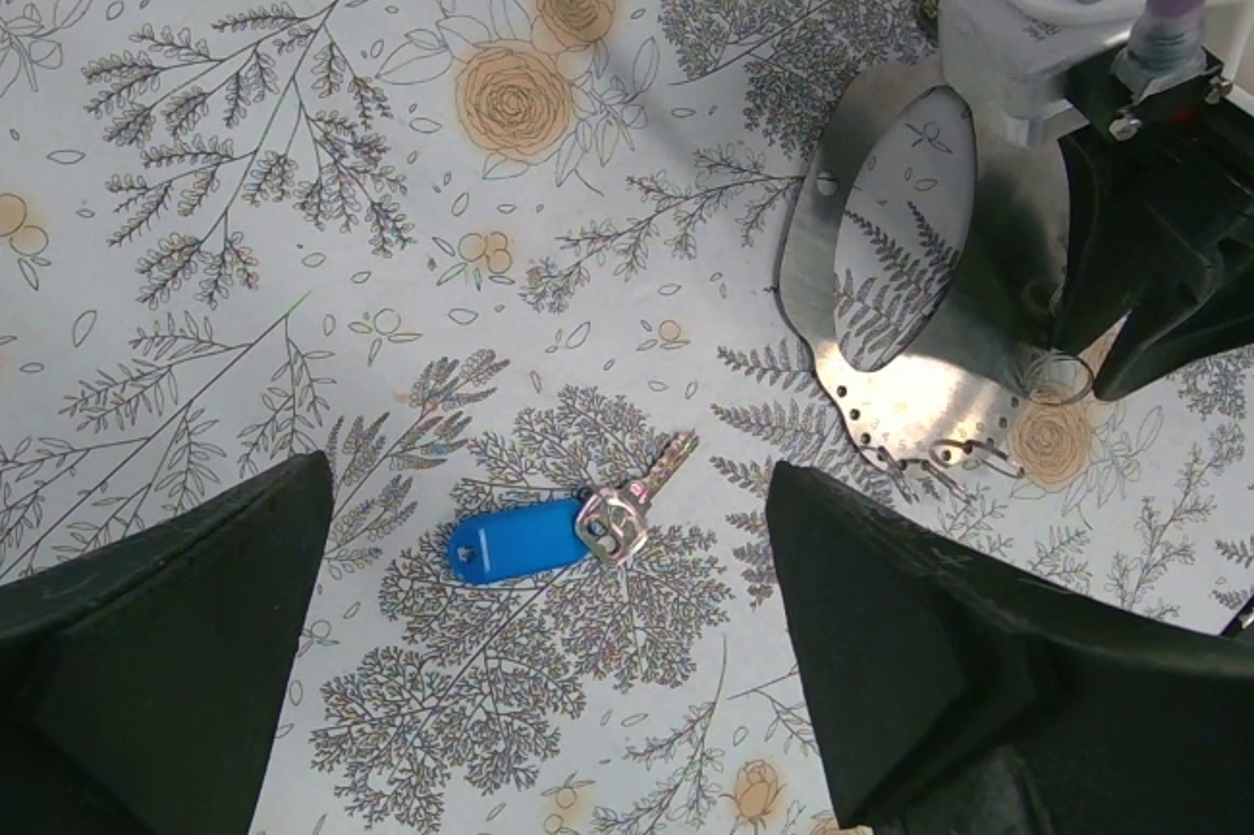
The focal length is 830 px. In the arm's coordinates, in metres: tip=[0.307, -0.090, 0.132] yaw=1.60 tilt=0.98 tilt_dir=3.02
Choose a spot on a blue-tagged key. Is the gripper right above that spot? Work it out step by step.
Blue-tagged key: at (510, 544)
Spot straight below the gripper: (468, 472)
Error right in the picture ≈ 0.012 m
Error up in the picture ≈ -0.022 m
Picture right, in the arm's axes = (cos(yaw), sin(yaw)) = (cos(1.60), sin(1.60)) = (-0.029, 1.000)
Picture up, in the arm's axes = (-sin(yaw), cos(yaw)) = (-1.000, -0.029)
Move = error right · picture right + error up · picture up = 0.012 · (-0.029, 1.000) + (-0.022) · (-1.000, -0.029) = (0.022, 0.013) m
Target = tip + move = (0.307, -0.090) + (0.022, 0.013) = (0.329, -0.077) m
Distance to move = √(0.022² + 0.013²) = 0.026 m
Lined up (within 0.02 m)? 0.026 ≥ 0.02, so no
